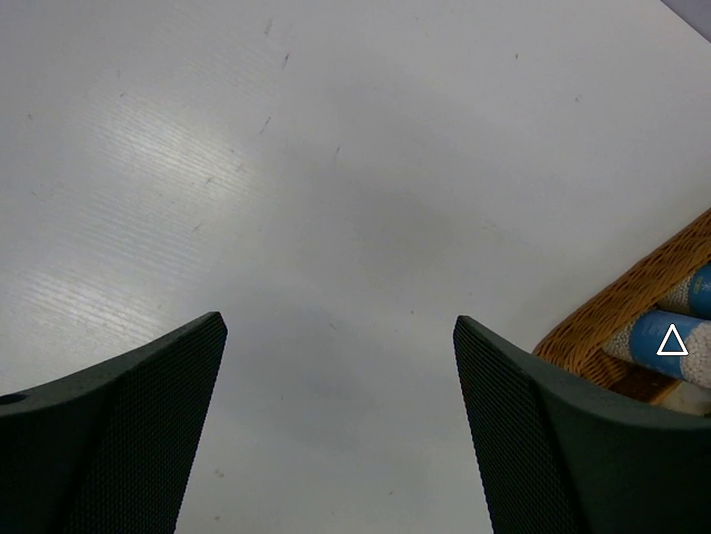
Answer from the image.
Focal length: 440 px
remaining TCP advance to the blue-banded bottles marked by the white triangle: 0.117 m
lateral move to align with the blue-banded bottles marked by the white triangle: 0.287 m right
